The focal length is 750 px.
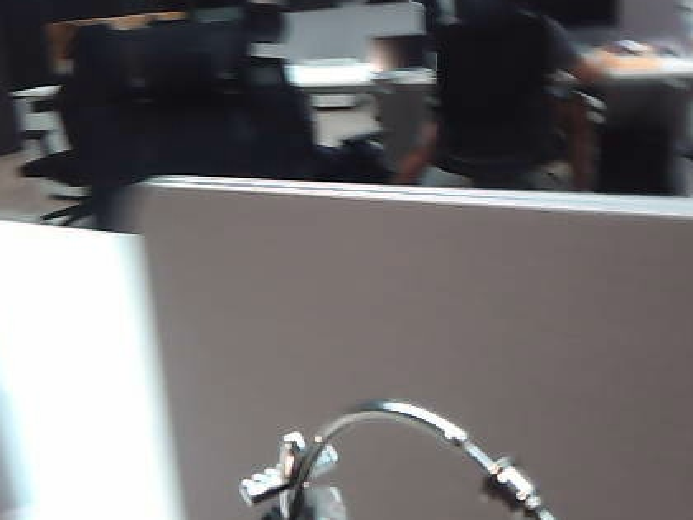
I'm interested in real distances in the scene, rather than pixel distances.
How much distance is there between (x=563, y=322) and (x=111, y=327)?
93.2 centimetres

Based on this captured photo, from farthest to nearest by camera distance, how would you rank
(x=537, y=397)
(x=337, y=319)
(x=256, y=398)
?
(x=256, y=398) → (x=337, y=319) → (x=537, y=397)

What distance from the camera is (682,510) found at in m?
0.311

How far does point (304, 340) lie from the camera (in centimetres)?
39.0

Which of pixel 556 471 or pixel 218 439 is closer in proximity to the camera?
pixel 556 471

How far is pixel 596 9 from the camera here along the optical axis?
220.8 centimetres

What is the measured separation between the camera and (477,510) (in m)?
0.366

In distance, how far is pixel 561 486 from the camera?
33.6 cm

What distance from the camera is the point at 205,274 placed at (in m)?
0.411

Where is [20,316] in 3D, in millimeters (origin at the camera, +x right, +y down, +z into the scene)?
(-517, 88, 1217)

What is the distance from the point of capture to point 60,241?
160.3cm

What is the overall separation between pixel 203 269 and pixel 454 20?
177.8 cm

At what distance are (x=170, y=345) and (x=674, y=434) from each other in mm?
275

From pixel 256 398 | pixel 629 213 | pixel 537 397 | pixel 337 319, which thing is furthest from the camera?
pixel 256 398

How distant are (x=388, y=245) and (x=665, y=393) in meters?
0.131

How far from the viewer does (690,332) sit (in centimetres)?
28.4

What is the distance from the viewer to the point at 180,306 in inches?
16.94

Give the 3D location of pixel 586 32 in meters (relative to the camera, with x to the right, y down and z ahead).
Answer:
(0.730, -0.693, 2.241)

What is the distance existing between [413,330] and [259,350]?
9.8cm

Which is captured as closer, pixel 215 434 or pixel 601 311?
pixel 601 311

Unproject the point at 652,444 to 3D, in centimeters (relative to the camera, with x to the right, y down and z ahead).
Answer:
(12.5, 7.5, 30.7)

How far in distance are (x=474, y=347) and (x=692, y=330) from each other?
0.300 ft

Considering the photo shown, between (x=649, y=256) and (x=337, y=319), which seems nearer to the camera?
(x=649, y=256)
